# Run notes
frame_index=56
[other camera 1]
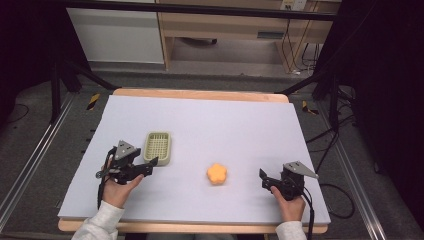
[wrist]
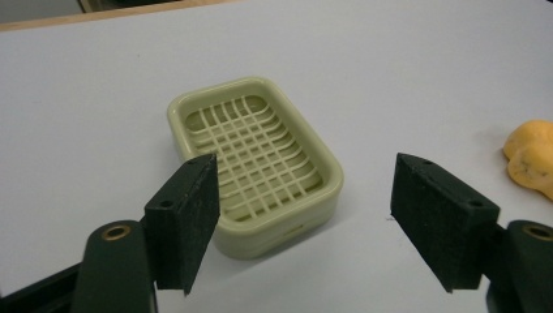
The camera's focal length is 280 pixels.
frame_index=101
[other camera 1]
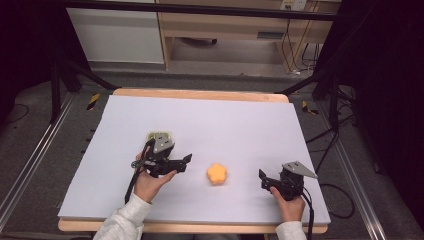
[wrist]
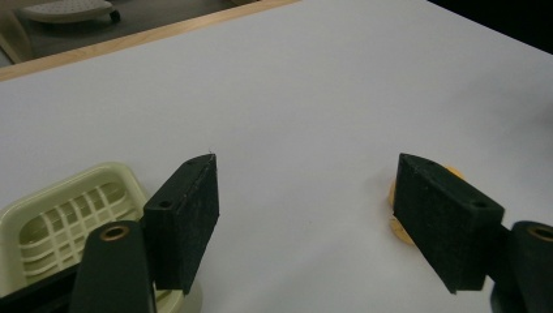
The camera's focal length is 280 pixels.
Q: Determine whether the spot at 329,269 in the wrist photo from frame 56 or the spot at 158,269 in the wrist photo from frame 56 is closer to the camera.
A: The spot at 158,269 in the wrist photo from frame 56.
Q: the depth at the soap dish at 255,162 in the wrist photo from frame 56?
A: About 0.193 m.
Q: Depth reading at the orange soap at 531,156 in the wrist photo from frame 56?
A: About 0.194 m.
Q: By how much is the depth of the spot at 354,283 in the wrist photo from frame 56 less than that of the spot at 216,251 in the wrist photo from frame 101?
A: 0.032 m.
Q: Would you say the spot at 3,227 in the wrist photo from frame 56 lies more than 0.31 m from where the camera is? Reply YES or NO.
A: NO.
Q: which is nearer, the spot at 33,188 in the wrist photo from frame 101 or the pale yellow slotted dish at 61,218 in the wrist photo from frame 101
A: The pale yellow slotted dish at 61,218 in the wrist photo from frame 101.
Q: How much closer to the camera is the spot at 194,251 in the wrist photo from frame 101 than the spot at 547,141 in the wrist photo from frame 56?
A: 0.117 m.
